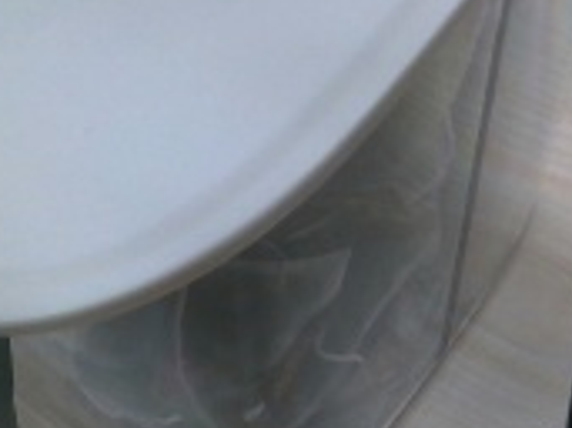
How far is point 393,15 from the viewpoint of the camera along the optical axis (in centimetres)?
9.3

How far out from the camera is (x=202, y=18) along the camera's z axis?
101 millimetres

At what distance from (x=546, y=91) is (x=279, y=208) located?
0.340 ft

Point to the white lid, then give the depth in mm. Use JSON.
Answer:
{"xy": [38, 68], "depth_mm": 103}

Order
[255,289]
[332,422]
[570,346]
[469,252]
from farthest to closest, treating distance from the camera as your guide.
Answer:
[570,346] → [469,252] → [332,422] → [255,289]

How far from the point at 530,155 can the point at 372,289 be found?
0.247 feet

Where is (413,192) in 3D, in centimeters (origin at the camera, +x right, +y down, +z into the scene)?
(2.0, -0.3, 12.0)

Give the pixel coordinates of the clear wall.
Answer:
[309,369]

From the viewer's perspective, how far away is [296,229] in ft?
0.33

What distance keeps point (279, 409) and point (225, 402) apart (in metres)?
0.01

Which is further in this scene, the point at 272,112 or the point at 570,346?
the point at 570,346

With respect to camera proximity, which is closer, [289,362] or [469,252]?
[289,362]

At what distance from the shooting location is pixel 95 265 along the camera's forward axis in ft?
0.26

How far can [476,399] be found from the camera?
183 millimetres

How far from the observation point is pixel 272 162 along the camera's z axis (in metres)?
0.08

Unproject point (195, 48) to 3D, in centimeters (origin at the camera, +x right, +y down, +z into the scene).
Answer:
(-1.2, -2.2, 9.8)

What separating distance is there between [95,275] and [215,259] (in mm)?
14

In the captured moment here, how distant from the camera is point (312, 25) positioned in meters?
0.10

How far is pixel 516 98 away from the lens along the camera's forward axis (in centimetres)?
14.4
